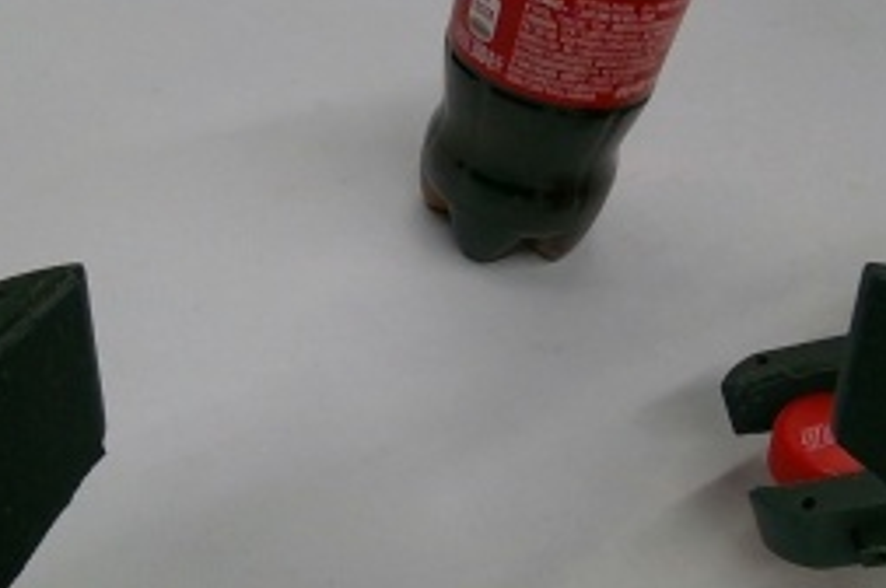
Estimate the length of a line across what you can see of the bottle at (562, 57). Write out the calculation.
Physical size ≈ 6.0 cm
Endpoints: (446, 33), (655, 77)
Size in pixels = sqrt((655 - 446)^2 + (77 - 33)^2) = 214 px
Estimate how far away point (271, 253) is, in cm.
24.0
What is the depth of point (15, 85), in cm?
27.9
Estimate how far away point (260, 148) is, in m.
0.274
